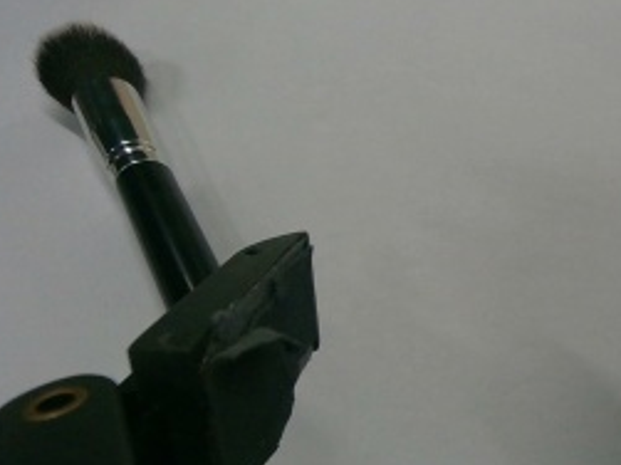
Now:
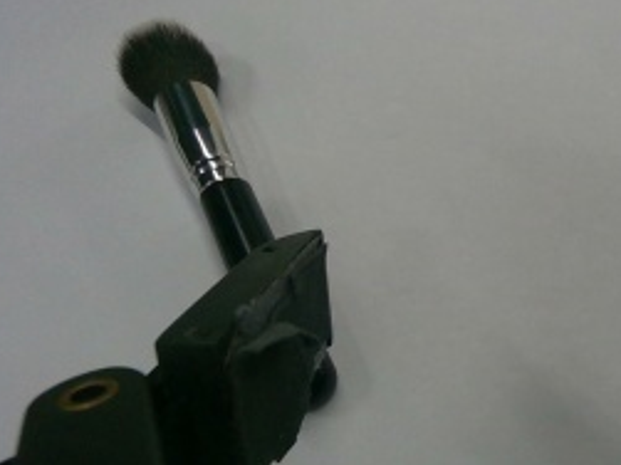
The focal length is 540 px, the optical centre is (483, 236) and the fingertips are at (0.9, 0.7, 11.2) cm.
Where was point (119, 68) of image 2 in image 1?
[36, 71]
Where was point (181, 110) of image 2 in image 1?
[99, 104]
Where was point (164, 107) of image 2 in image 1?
[82, 104]
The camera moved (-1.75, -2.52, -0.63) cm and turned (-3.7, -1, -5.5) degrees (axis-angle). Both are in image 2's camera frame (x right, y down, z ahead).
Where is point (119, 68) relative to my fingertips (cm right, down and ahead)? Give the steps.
Match in image 1: (36, 71)
Lens distortion: small
With the camera's turn undone = (36, 71) rotated by (3.7, 1, 5.5) degrees = (61, -8)
Parallax in y = -8 - 68 = -76 px
Pixels from centre = -8 - 236 = -244 px
Depth = (focal length * move down - pixels from centre * move ahead) / parallax = (540 * (-2.52) - (-244) * (-0.63)) / (-76) = (-1360.8 - 153.72) / (-76) = -1514.52 / (-76) = 19.9 cm
Right of the camera ≈ -13.6 cm
Down from the camera ≈ -6.3 cm
Offset = (right, down, depth) - fingertips = (-13.6, -6.3, 19.9) - (0.9, 0.7, 11.2) = (-14.5, -7.0, 8.7) cm
If I closed now, would that point be between the fingertips? no
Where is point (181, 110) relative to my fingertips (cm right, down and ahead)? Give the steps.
Match in image 1: (99, 104)
Lens distortion: small
With the camera's turn undone = (99, 104) rotated by (3.7, 1, 5.5) degrees = (122, 32)
Parallax in y = 32 - 110 = -78 px
Pixels from centre = 32 - 236 = -204 px
Depth = (focal length * move down - pixels from centre * move ahead) / parallax = (540 * (-2.52) - (-204) * (-0.63)) / (-78) = (-1360.8 - 128.52) / (-78) = -1489.32 / (-78) = 19.1 cm
Right of the camera = (x - centre x) * depth / focal length = (181 - 483) * 19.1 / 540 = -10.7 cm
Down from the camera = (y - centre y) * depth / focal length = (110 - 236) * 19.1 / 540 = -4.5 cm
Offset = (right, down, depth) - fingertips = (-10.7, -4.5, 19.1) - (0.9, 0.7, 11.2) = (-11.6, -5.2, 7.9) cm
If I closed now, would that point be between the fingertips? no
